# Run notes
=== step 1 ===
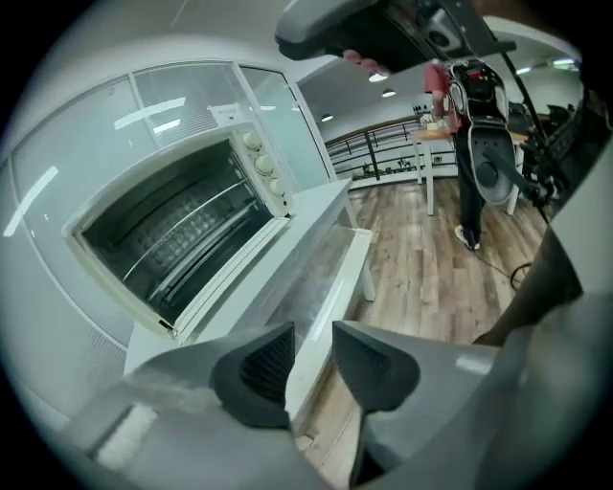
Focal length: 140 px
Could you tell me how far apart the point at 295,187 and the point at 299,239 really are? About 159.1 centimeters
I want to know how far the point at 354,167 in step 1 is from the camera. About 243.2 centimeters
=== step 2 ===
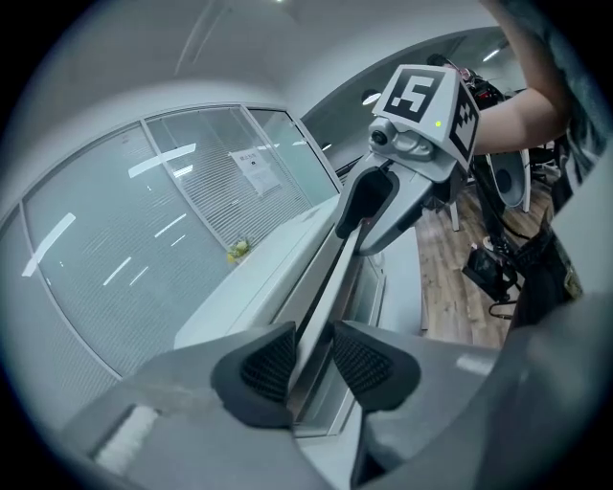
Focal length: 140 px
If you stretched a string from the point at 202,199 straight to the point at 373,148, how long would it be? About 110.4 centimeters
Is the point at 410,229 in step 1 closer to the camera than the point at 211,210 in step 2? No
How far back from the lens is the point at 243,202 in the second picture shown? About 107.8 centimeters
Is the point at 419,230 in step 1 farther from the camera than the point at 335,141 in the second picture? No
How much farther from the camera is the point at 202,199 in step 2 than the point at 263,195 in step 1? 52.1 centimeters
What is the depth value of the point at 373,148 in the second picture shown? About 13.8 centimeters
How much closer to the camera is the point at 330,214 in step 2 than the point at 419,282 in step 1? 57.7 centimeters
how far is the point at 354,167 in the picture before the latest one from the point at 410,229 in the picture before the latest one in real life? About 185.7 centimeters
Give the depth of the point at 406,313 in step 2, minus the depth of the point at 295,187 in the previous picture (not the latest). -141.9 centimeters
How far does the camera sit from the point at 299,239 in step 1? About 28.0 centimeters
